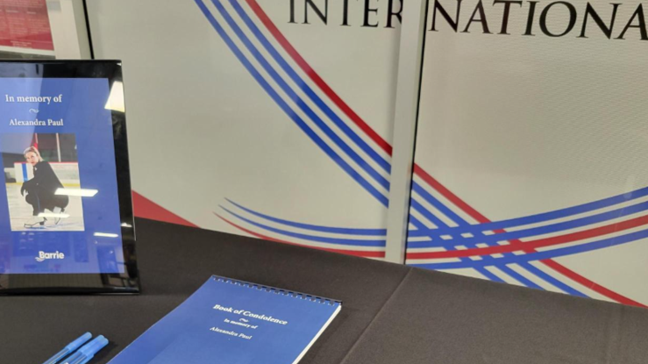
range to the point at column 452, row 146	122.7 centimeters
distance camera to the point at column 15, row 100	109.0 centimeters
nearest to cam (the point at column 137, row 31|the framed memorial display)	The framed memorial display
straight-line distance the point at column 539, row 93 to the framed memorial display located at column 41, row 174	63.7 centimeters
